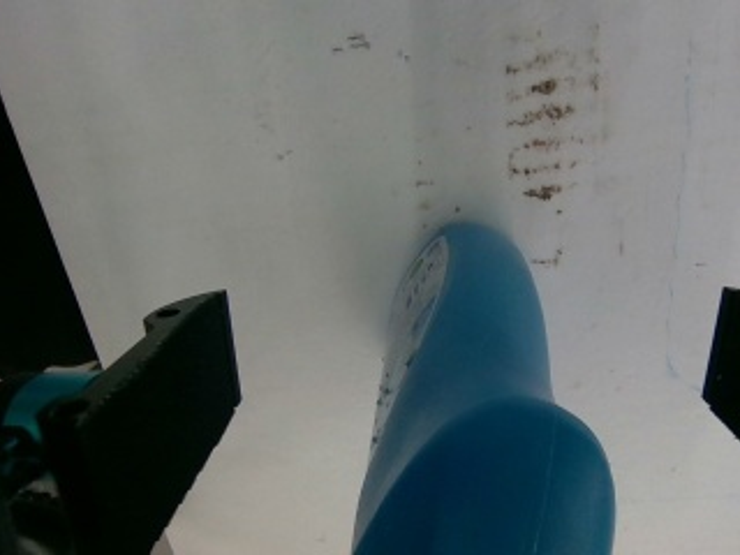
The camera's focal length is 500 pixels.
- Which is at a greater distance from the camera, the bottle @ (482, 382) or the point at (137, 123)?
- Probably the point at (137, 123).
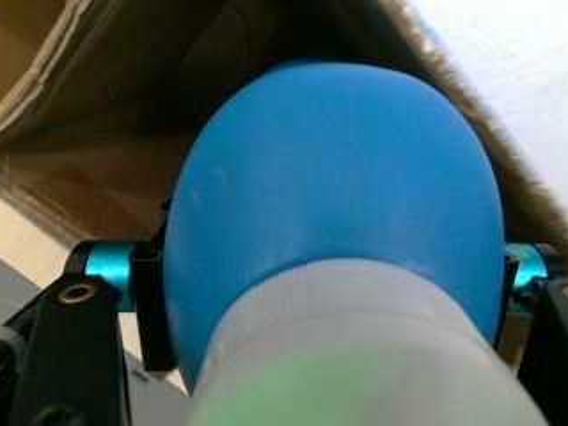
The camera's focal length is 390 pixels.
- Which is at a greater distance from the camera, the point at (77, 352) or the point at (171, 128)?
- Probably the point at (171, 128).
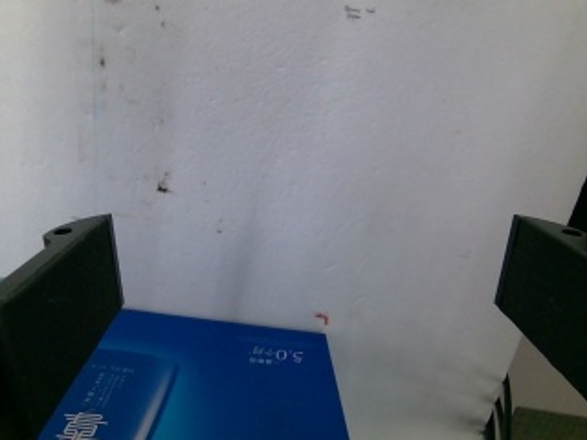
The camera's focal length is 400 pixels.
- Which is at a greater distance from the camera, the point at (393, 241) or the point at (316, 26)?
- Probably the point at (393, 241).
